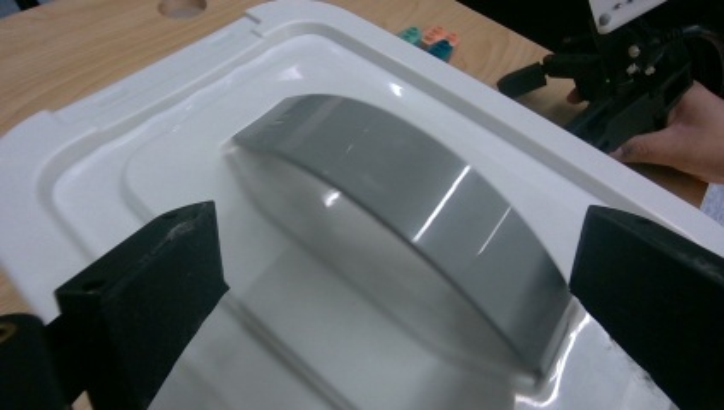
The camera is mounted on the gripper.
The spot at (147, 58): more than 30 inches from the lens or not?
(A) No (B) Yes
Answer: (A) No
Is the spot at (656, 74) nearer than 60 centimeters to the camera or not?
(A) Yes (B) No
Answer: (A) Yes
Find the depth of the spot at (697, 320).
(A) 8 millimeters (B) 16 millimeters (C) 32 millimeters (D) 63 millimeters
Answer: (D) 63 millimeters
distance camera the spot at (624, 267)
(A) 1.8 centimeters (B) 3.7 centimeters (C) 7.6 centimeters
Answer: (C) 7.6 centimeters
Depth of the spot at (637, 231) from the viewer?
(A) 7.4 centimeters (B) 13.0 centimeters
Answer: (A) 7.4 centimeters
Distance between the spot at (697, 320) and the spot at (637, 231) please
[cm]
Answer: 1.8 centimeters.
